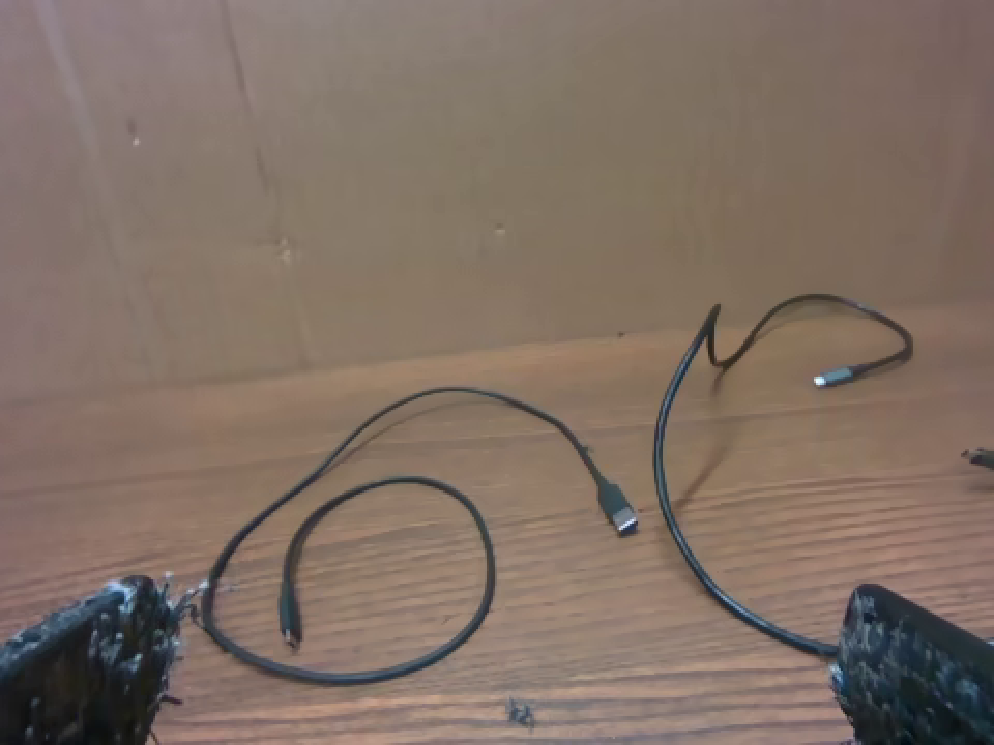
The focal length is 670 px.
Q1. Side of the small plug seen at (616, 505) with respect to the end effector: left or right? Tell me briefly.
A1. Right!

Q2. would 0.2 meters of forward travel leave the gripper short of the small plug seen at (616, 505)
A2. yes

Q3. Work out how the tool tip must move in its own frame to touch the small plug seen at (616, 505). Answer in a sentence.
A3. You'd move 0.057 meters right, 0.165 meters down and 0.254 meters forward.

